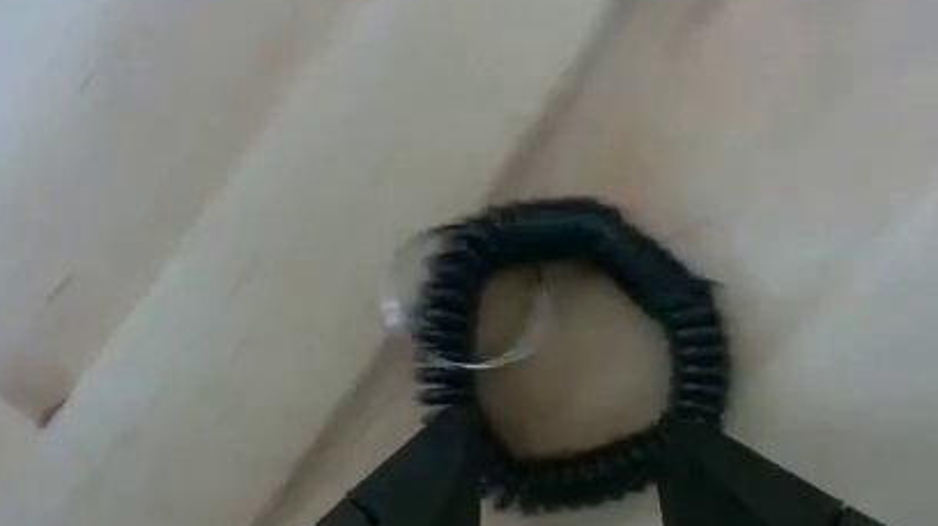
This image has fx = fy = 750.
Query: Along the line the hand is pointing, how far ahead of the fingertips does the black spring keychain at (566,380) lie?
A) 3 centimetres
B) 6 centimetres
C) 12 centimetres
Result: A) 3 centimetres
